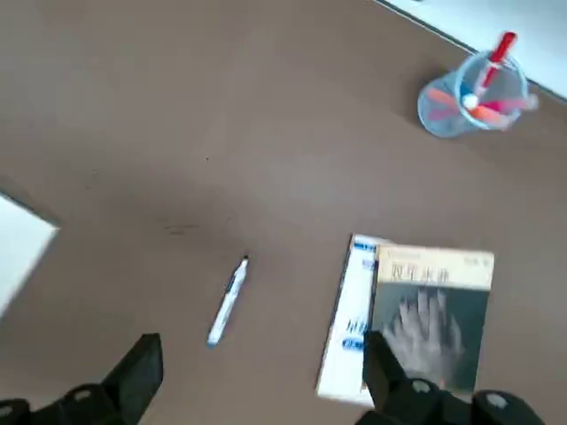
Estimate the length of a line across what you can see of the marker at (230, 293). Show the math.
Actual span ~ 14.1 cm
Edge pixels: (209, 347), (246, 256)
Span in the image = sqrt((246 - 209)**2 + (347 - 256)**2) = 98 px
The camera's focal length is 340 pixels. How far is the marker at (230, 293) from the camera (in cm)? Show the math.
Distance from the camera = focal length * actual span / span in the image = 340 * 14.1 / 98 = 48.9 cm
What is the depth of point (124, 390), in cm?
10.7
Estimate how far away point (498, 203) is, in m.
0.510
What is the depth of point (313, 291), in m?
0.496
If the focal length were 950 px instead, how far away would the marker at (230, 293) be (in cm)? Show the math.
Distance from the camera = focal length * actual span / span in the image = 950 * 14.1 / 98 = 136.7 cm
